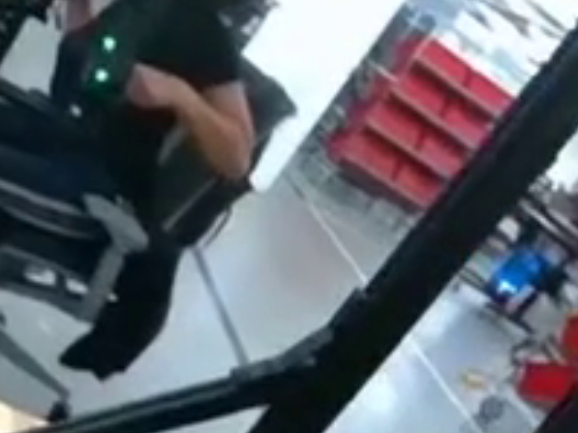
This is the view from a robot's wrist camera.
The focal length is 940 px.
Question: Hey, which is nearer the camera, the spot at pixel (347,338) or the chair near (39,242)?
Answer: spot at pixel (347,338)

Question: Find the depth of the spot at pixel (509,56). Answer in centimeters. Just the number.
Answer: 555.9

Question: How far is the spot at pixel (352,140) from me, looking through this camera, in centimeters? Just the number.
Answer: 553.9

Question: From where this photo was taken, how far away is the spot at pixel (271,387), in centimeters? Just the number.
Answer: 65.9

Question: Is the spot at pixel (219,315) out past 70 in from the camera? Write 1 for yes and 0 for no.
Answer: 1

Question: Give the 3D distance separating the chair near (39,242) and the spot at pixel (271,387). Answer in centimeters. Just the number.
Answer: 145.3

